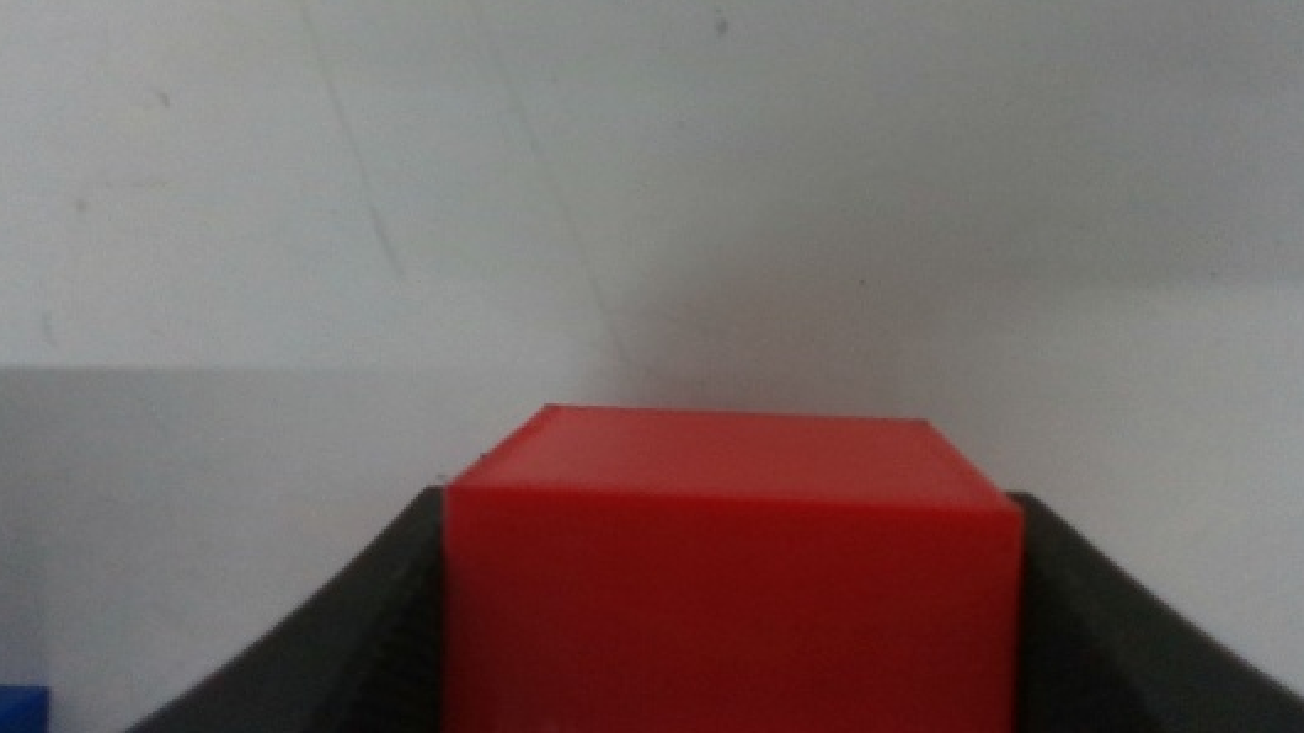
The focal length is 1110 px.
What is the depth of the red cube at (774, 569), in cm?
10.1
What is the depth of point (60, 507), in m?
0.160
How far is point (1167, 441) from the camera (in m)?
0.156
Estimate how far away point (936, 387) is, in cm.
15.7
